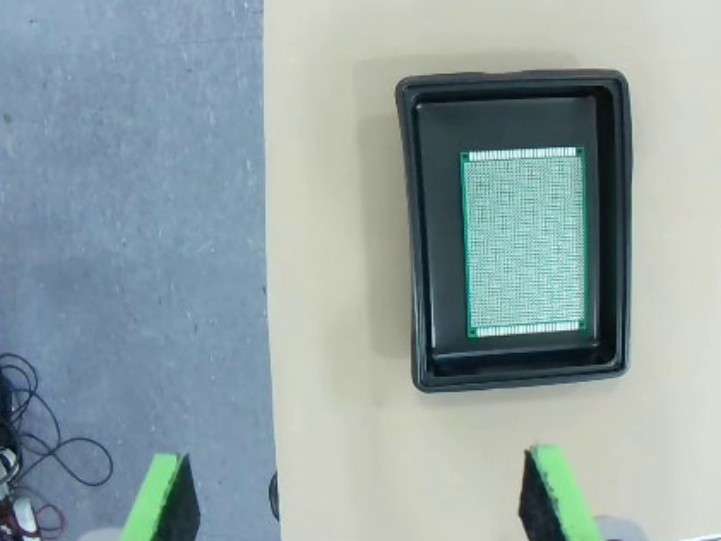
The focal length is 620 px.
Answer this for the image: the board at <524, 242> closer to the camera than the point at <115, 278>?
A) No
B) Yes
B) Yes
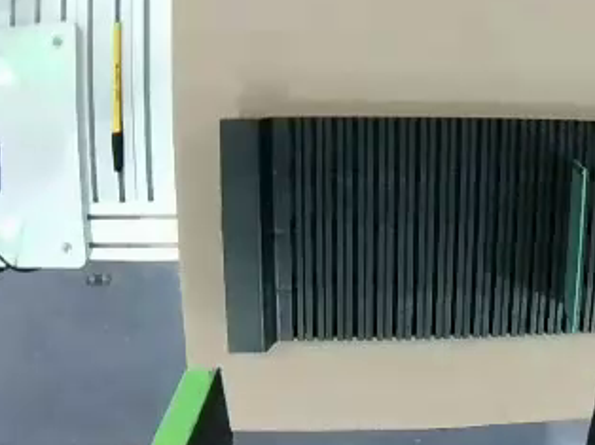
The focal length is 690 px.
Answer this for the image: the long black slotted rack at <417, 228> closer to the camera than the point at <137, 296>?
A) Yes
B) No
A) Yes
